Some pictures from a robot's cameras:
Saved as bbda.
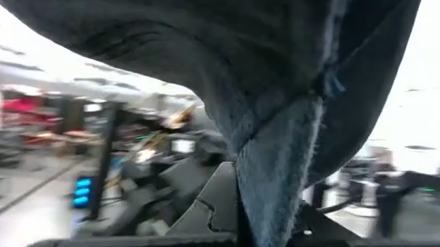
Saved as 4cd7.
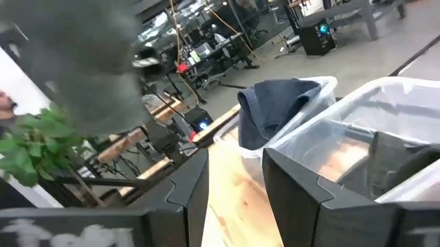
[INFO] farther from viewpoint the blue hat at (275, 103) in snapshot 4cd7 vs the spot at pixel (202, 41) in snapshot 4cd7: The spot at pixel (202, 41) in snapshot 4cd7
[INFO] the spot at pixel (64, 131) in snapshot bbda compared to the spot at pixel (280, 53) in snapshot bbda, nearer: The spot at pixel (280, 53) in snapshot bbda
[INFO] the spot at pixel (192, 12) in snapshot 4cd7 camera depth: 4.50 m
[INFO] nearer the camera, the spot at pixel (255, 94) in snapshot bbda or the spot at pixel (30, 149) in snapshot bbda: The spot at pixel (255, 94) in snapshot bbda
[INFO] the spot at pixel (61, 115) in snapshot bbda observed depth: 4.05 m
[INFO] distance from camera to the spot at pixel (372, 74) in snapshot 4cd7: 2.30 m
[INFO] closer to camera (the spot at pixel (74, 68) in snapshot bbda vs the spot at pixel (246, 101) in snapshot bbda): The spot at pixel (246, 101) in snapshot bbda
